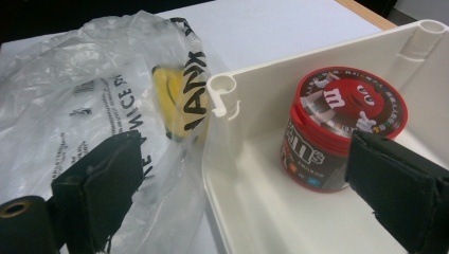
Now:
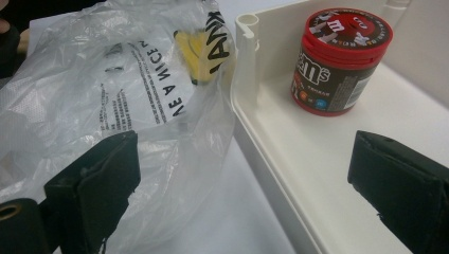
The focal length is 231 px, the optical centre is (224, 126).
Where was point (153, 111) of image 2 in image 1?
hidden
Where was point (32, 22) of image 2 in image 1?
[5, 45]
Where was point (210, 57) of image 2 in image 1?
[186, 110]
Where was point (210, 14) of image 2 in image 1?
[190, 54]
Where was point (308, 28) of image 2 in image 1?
[299, 96]
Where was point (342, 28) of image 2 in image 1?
[342, 102]
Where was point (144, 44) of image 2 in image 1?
[117, 83]
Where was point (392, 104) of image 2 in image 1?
hidden
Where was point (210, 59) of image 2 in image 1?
[186, 112]
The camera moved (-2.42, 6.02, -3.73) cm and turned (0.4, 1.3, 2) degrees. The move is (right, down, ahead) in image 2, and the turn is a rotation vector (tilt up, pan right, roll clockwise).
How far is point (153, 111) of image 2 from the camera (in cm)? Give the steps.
In image 1: hidden, so can't triangulate
Depth ≈ 23.4 cm
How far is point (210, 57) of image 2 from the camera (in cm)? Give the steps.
In image 1: (186, 110)
Lens distortion: small
Corrected for the turn = (186, 110) rotated by (-0.4, -1.3, -2) degrees = (180, 113)
Parallax in y = 113 − 57 = 56 px
Pixels from centre = 113 − 126 = -13 px
Depth = (focal length × move down − pixels from centre × move ahead) / parallax = (231 × 6.02 − (-13) × (-3.73)) / 56 = (1390.62 − 48.49) / 56 = 1342.13 / 56 = 24.0 cm
